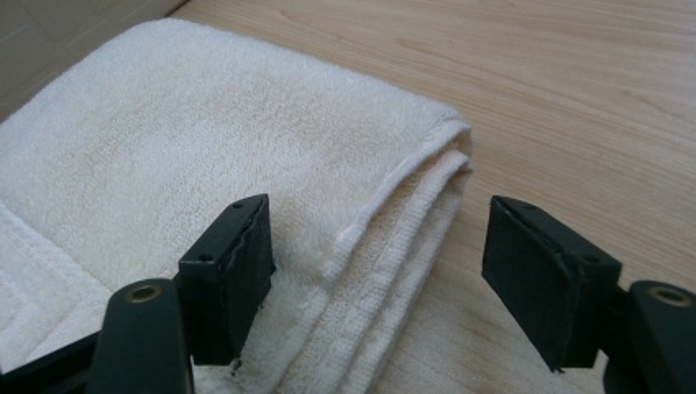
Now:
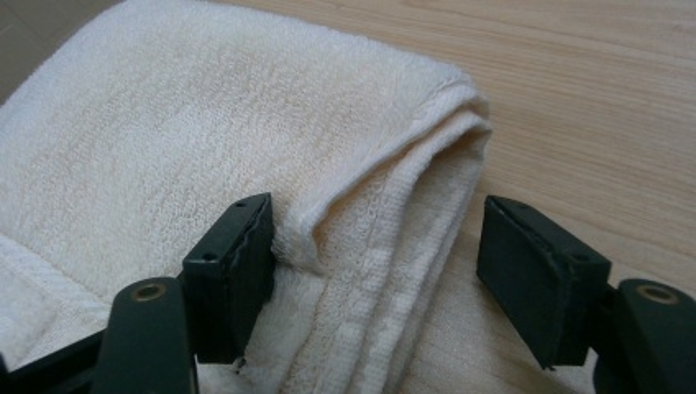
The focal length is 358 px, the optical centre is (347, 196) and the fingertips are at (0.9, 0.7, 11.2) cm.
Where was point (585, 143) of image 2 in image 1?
[546, 185]
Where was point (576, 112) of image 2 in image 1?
[541, 157]
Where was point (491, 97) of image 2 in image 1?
[472, 136]
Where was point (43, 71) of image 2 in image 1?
[73, 76]
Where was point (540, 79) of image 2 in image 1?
[513, 125]
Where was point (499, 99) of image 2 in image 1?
[477, 139]
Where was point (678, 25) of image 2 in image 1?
[627, 90]
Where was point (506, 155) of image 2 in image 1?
[479, 189]
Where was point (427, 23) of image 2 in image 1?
[421, 61]
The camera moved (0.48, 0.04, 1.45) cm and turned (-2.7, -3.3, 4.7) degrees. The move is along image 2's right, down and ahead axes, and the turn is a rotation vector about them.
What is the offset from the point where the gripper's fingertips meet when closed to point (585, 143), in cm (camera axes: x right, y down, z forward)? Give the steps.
In image 1: (546, 185)
Lens distortion: small
With the camera's turn undone = (546, 185) rotated by (2.7, 3.3, -4.7) degrees = (572, 150)
Parallax in x = 572 - 585 = -13 px
Pixels from centre = 572 - 347 = 225 px
Depth = (focal length * move right - pixels from centre * move ahead) / parallax = (358 * 0.48 - 225 * 1.45) / (-13) = (171.84 - 326.25) / (-13) = -154.41 / (-13) = 11.9 cm
Right of the camera = (x - centre x) * depth / focal length = (585 - 347) * 11.9 / 358 = 7.9 cm
Down from the camera = (y - centre y) * depth / focal length = (143 - 196) * 11.9 / 358 = -1.8 cm
Offset = (right, down, depth) - fingertips = (7.9, -1.8, 11.9) - (0.9, 0.7, 11.2) = (7.0, -2.5, 0.7) cm
Would closing now pinch that exact spot? no
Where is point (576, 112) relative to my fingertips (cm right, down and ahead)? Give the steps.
In image 1: (541, 157)
Lens distortion: small
With the camera's turn undone = (541, 157) rotated by (2.7, 3.3, -4.7) degrees = (565, 121)
Parallax in x = 565 - 576 = -11 px
Pixels from centre = 565 - 347 = 218 px
Depth = (focal length * move right - pixels from centre * move ahead) / parallax = (358 * 0.48 - 218 * 1.45) / (-11) = (171.84 - 316.1) / (-11) = -144.26 / (-11) = 13.1 cm
Right of the camera = (x - centre x) * depth / focal length = (576 - 347) * 13.1 / 358 = 8.4 cm
Down from the camera = (y - centre y) * depth / focal length = (112 - 196) * 13.1 / 358 = -3.1 cm
Offset = (right, down, depth) - fingertips = (8.4, -3.1, 13.1) - (0.9, 0.7, 11.2) = (7.5, -3.8, 1.9) cm
Would closing now pinch that exact spot? no
